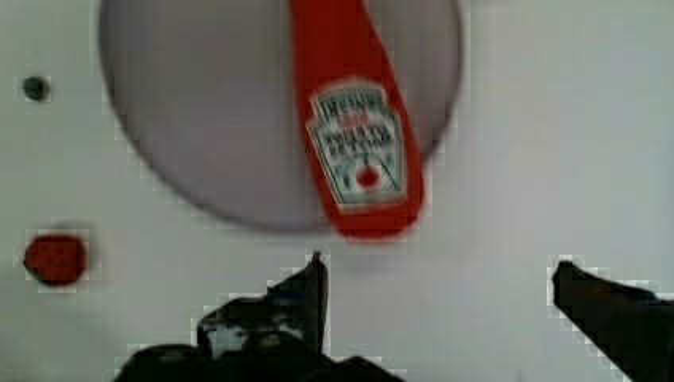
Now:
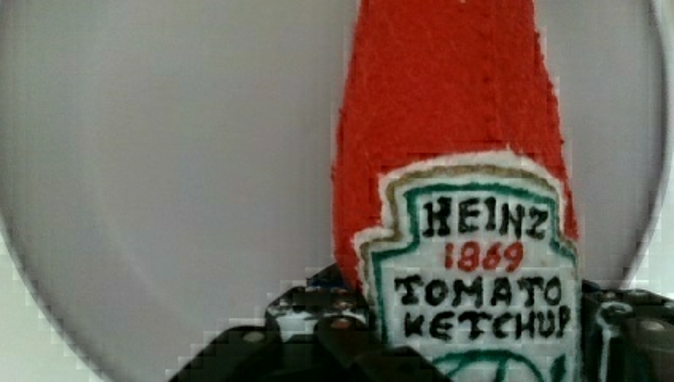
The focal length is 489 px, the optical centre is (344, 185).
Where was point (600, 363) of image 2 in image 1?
on the gripper
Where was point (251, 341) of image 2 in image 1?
on the gripper
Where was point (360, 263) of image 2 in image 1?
moved
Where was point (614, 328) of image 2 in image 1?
on the gripper
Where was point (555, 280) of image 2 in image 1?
moved
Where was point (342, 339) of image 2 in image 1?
on the gripper
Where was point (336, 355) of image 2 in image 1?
on the gripper
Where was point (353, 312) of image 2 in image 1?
on the gripper
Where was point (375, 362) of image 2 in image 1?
on the gripper
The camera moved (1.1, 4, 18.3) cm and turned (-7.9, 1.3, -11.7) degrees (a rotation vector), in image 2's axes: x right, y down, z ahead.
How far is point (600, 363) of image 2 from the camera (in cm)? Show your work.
In image 1: it moves with the camera, so can't triangulate
Estimated depth ~ 11.9 cm
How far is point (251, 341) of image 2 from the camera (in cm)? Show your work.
In image 1: it moves with the camera, so can't triangulate
Estimated depth ~ 10.1 cm
